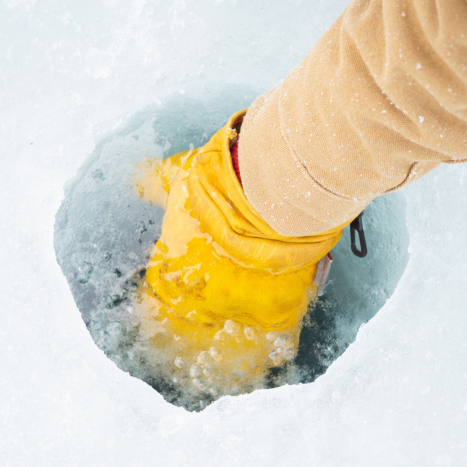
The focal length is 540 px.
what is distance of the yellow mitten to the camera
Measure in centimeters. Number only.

38.6

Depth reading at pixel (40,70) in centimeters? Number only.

48.1

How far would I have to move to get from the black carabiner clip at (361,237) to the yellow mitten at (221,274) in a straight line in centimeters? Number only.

10.7

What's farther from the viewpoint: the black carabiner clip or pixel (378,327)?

pixel (378,327)

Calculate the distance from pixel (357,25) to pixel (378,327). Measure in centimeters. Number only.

28.7

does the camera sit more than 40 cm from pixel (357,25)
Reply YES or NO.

NO

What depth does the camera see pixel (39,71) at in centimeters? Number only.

48.1

